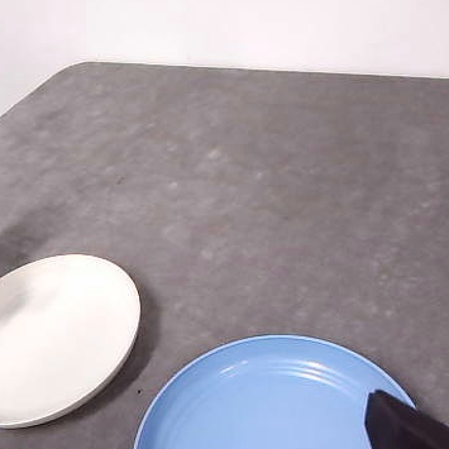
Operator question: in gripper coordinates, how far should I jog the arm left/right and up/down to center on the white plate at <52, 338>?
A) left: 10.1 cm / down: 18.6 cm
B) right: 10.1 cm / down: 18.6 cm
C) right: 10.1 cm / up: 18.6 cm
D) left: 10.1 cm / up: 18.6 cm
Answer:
A)
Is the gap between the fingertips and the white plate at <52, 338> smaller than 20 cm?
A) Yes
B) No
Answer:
B)
